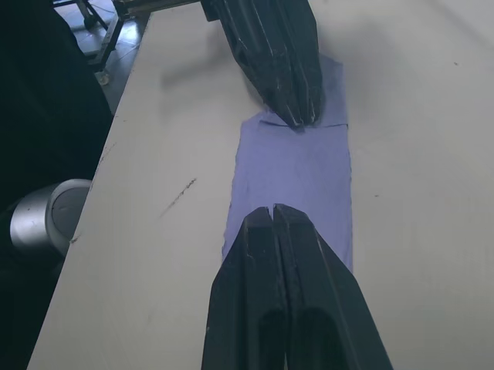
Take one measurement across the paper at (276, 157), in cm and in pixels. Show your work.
Actual size: about 4.2 cm
Endpoints: (237, 154), (349, 164)
Size in pixels = sqrt((349 - 237)^2 + (164 - 154)^2) = 112 px
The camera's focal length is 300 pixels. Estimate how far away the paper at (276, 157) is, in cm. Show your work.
Depth = focal length * actual size / size in pixels = 300 * 4.2 / 112 = 11.2 cm
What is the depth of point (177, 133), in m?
0.13
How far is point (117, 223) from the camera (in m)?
0.11
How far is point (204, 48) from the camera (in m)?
0.17
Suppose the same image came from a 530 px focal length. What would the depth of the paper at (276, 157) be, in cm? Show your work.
Depth = focal length * actual size / size in pixels = 530 * 4.2 / 112 = 19.9 cm
